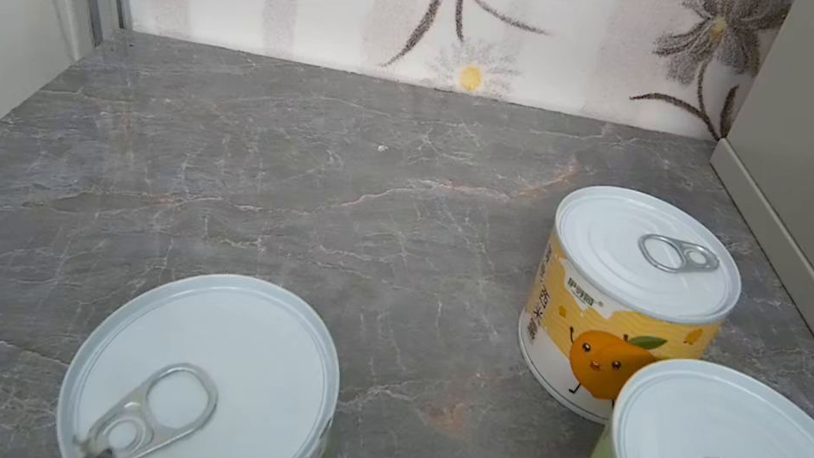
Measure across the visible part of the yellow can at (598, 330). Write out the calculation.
Actual span ≈ 9.5 cm
Opposite edges: (556, 398), (676, 207)
Span in the image = √((676 − 556)² + (398 − 207)²) = 226 px
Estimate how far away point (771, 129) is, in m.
0.369
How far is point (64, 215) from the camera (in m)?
0.292
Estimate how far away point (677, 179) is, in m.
0.403
